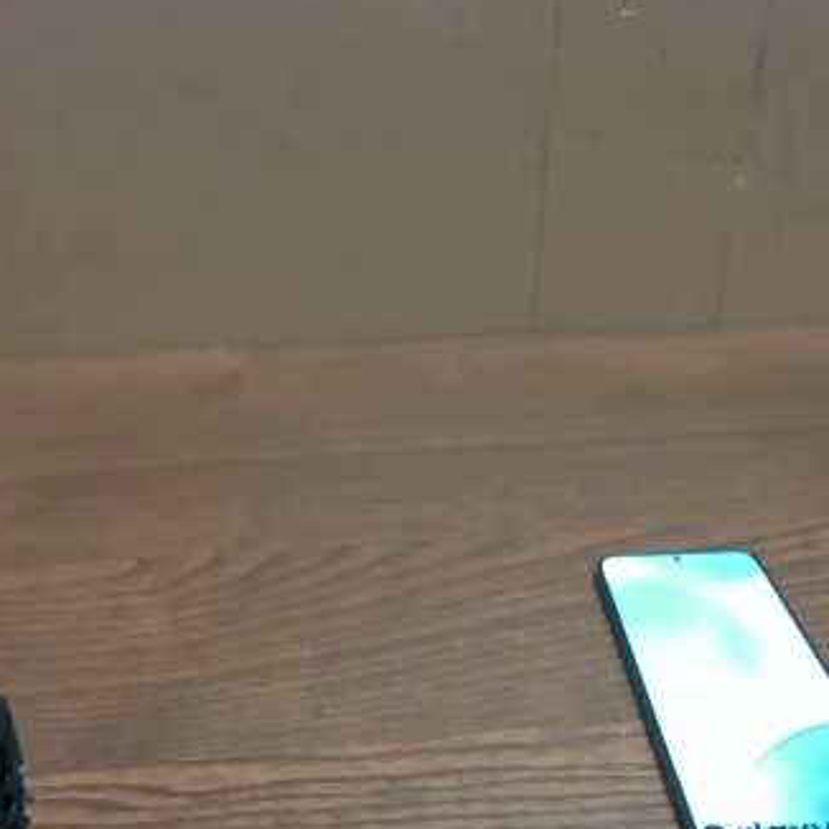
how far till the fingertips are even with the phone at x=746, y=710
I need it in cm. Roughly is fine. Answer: 16 cm.
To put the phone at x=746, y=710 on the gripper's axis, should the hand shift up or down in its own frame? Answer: Down.
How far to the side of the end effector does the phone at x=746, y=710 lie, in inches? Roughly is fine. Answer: Right by 5 in.
